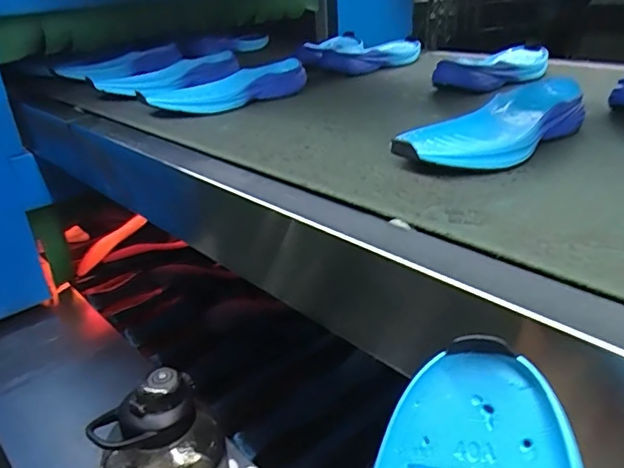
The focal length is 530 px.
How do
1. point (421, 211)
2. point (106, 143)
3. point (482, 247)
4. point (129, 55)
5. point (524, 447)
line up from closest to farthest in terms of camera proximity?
point (524, 447) < point (482, 247) < point (421, 211) < point (106, 143) < point (129, 55)

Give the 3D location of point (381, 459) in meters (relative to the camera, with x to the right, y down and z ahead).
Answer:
(0.036, 0.116, 0.271)

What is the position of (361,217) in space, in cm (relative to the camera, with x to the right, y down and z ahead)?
(3.9, -1.3, 41.5)

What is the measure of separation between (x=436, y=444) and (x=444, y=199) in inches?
9.11

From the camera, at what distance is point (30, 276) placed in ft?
3.894

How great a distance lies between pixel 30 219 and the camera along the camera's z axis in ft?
3.496

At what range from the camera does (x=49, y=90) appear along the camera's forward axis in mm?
988

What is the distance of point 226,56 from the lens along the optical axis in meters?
1.025

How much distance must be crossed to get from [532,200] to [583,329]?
7.52 inches

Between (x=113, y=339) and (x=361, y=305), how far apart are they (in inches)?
22.43

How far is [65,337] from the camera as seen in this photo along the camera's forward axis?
3.369 feet

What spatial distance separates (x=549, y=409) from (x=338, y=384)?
26.21 inches

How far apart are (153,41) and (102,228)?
1.941 ft

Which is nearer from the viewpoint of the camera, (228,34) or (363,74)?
(363,74)

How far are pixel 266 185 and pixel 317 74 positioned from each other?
0.558 meters

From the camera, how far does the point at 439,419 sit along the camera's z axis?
0.268 meters

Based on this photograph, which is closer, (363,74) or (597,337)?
(597,337)

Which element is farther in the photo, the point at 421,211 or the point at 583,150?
the point at 583,150

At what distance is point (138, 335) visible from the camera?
113.0cm

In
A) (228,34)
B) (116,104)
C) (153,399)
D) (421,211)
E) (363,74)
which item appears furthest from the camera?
(228,34)

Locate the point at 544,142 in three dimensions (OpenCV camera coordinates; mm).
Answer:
(251, -99, 568)

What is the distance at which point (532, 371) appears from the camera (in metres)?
0.252

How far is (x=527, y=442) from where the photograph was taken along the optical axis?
250mm
